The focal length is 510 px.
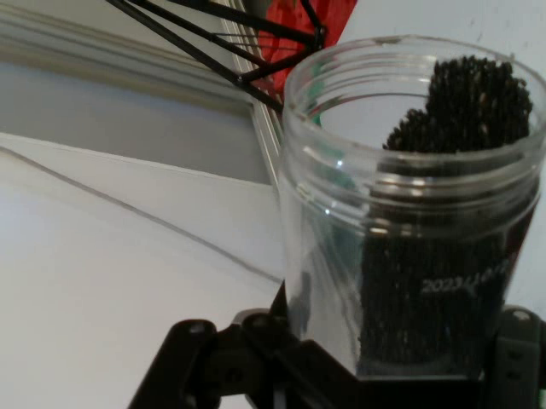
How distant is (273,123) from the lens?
3.595 ft

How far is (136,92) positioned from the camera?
1098 mm

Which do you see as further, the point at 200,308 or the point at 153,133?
the point at 153,133

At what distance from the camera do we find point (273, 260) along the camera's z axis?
0.860 m

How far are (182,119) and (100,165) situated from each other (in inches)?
10.52

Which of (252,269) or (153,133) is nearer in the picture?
(252,269)

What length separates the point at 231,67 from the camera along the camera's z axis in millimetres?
1312

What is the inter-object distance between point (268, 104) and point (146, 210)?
27.0 centimetres

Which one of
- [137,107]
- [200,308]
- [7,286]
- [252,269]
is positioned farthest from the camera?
[137,107]

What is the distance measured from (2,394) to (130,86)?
72.1 centimetres

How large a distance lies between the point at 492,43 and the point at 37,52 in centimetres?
86.3

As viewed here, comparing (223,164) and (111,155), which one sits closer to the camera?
(111,155)

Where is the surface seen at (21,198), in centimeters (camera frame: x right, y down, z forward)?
(-36.2, -0.9, 74.9)

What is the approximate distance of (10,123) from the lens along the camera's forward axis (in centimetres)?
86.6

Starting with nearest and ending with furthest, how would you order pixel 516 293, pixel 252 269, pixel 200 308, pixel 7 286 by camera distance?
pixel 516 293, pixel 7 286, pixel 200 308, pixel 252 269

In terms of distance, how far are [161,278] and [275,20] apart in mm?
762

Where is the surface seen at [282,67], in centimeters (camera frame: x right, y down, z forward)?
(1.7, -24.5, 92.3)

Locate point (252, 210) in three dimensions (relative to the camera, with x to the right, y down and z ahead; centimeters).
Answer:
(-3.8, 1.2, 94.4)

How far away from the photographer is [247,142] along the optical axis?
3.695 ft

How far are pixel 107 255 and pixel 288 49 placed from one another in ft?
2.091

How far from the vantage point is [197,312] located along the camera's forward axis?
0.720 metres

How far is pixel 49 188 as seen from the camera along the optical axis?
2.578 feet

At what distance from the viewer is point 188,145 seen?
3.375ft
